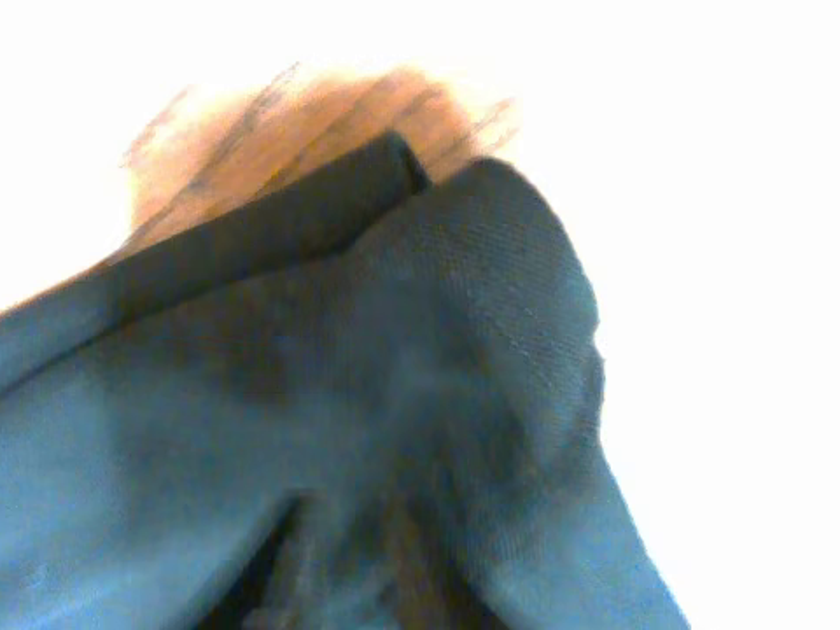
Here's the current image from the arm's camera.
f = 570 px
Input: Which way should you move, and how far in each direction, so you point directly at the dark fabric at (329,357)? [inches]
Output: Left by 0.2 in / up by 0.6 in
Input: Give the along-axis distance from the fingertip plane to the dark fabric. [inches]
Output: ~1.2 in
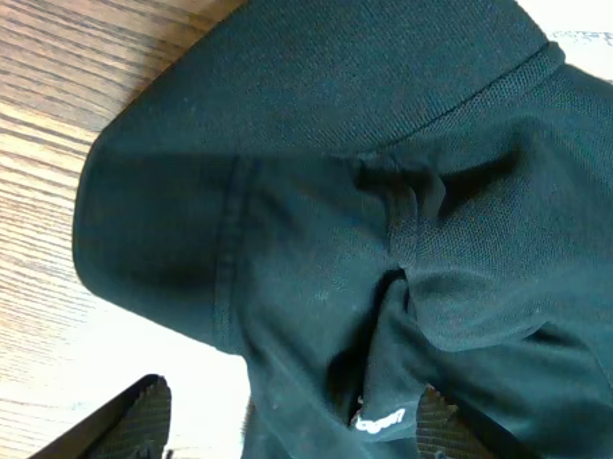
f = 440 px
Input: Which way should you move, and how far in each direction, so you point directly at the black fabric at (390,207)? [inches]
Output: Right by 1.5 in / up by 0.4 in
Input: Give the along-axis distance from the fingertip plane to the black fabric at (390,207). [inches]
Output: ~3.5 in
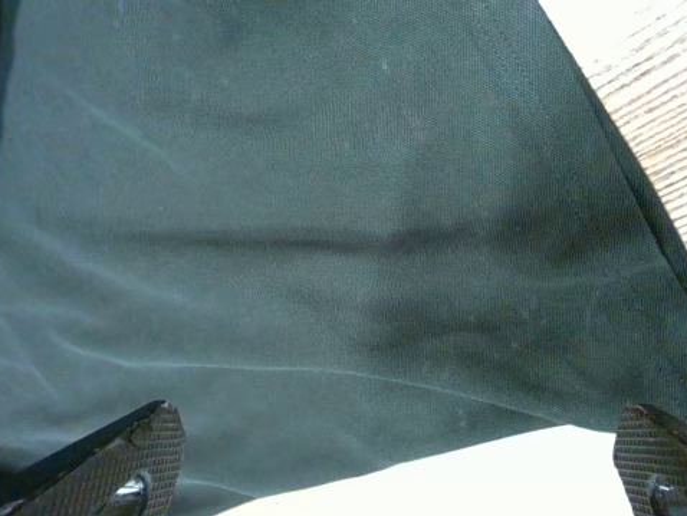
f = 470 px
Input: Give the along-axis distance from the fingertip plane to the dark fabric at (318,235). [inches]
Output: ~4.6 in
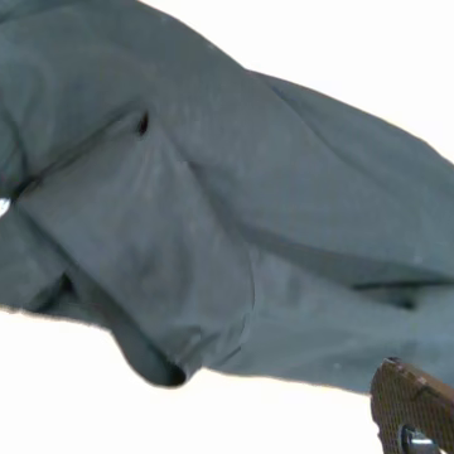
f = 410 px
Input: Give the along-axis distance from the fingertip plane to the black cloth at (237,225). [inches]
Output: ~7.1 in
